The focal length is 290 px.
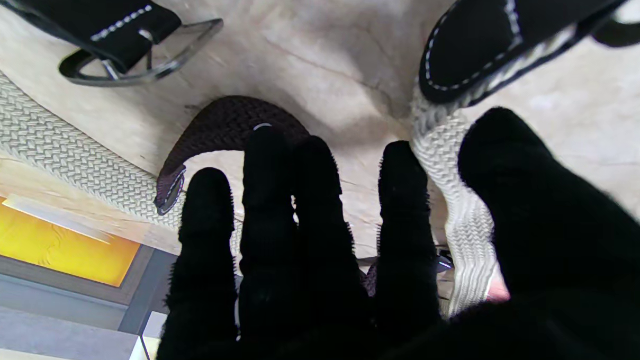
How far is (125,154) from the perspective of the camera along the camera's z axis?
0.204 m

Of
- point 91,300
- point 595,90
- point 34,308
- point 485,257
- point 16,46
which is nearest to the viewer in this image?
point 595,90

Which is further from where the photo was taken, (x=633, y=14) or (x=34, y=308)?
(x=34, y=308)

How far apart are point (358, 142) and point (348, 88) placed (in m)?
0.034

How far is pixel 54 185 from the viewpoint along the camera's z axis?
0.933ft

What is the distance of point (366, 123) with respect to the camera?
0.137 m

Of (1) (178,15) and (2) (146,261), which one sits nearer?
(1) (178,15)

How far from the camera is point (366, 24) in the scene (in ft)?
0.320

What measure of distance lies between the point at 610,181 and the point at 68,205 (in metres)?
0.473

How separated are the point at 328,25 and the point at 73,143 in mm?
196

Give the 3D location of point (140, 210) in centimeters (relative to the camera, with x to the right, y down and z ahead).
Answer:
(-13.6, 2.3, 22.2)

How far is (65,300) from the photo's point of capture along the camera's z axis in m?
0.362

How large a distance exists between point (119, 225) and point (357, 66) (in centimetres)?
38.8

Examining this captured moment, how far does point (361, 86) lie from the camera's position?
0.119 metres

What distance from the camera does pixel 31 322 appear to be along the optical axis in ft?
1.094

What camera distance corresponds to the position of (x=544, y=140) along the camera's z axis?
5.02 inches

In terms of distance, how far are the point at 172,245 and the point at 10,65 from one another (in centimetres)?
30.4

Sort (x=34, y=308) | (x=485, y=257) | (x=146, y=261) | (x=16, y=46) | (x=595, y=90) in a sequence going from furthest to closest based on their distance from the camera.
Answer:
(x=146, y=261) > (x=34, y=308) > (x=485, y=257) > (x=16, y=46) > (x=595, y=90)

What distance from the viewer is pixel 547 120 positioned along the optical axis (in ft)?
0.390

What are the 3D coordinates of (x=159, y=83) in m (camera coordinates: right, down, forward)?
(-0.078, -0.046, 0.140)

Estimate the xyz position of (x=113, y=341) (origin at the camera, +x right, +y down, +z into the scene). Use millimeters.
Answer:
(-265, 208, 376)

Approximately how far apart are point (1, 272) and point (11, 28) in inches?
13.99

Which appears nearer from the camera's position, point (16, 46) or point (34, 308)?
point (16, 46)
